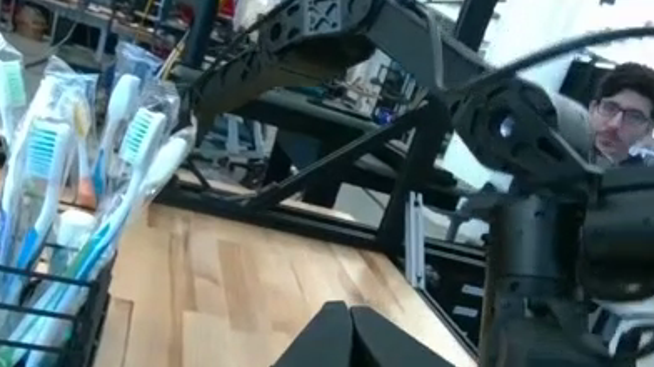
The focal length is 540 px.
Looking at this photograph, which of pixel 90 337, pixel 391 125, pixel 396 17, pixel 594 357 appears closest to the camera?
pixel 594 357

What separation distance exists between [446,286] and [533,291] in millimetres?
682

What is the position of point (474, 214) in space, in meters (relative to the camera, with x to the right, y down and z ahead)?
(0.095, 0.021, 0.352)

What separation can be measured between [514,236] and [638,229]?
0.205ft

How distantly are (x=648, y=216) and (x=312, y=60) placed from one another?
0.305 metres

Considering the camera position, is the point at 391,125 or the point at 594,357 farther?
the point at 391,125

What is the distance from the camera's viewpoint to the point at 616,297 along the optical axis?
11.31 inches

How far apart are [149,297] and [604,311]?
37.8 cm

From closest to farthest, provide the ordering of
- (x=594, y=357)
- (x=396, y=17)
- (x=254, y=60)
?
1. (x=594, y=357)
2. (x=396, y=17)
3. (x=254, y=60)

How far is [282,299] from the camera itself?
59.1 cm

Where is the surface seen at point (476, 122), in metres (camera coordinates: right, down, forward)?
(0.091, -0.036, 0.340)

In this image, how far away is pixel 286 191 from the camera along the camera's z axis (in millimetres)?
846

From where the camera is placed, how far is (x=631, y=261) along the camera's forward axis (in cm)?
27.9

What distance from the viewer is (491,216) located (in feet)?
1.111

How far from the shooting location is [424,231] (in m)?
0.875

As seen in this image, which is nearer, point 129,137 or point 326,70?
point 129,137

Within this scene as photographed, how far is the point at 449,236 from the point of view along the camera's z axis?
3.121ft

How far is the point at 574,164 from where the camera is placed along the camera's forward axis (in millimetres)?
301

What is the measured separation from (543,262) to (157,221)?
52.9 centimetres

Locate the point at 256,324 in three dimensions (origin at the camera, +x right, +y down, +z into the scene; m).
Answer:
(-0.069, 0.137, 0.514)

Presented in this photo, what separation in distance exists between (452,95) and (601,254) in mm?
135

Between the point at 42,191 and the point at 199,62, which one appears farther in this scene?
the point at 199,62

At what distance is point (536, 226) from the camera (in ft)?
1.024
